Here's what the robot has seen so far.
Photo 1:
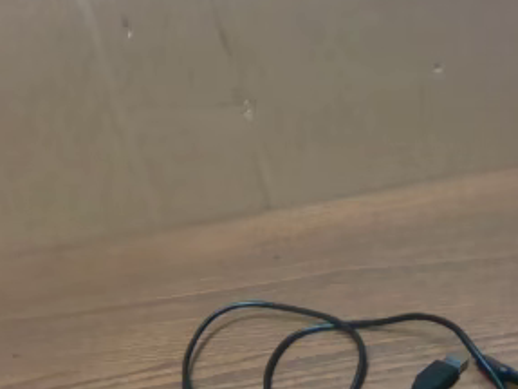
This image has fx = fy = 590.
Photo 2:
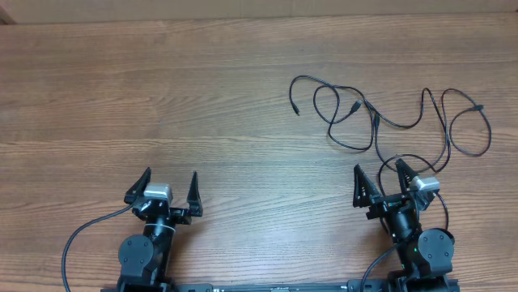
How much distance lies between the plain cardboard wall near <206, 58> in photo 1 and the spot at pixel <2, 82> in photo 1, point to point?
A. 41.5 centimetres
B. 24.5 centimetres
B
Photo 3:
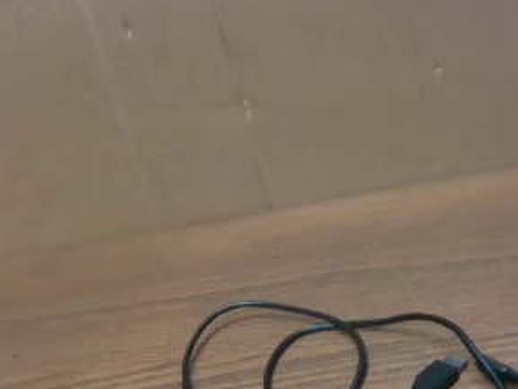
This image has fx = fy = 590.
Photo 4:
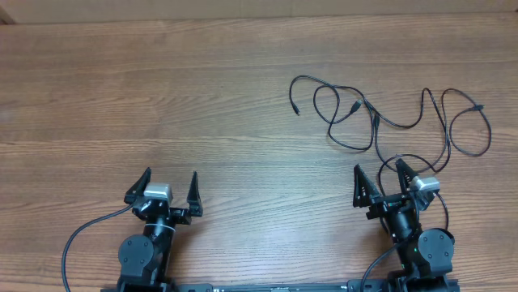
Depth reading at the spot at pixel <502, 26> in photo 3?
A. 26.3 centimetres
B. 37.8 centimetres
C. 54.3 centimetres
C
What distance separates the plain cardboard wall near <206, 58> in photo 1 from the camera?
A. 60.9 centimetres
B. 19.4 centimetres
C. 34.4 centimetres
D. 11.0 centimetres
A
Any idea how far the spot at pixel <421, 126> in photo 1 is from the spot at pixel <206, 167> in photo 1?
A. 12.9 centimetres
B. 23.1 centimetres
B
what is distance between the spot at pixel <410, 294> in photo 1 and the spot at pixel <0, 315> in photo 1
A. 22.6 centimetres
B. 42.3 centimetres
B
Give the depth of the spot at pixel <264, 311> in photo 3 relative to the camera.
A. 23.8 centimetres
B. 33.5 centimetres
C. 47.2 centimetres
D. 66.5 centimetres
C
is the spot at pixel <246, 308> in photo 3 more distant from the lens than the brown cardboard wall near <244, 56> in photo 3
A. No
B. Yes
A
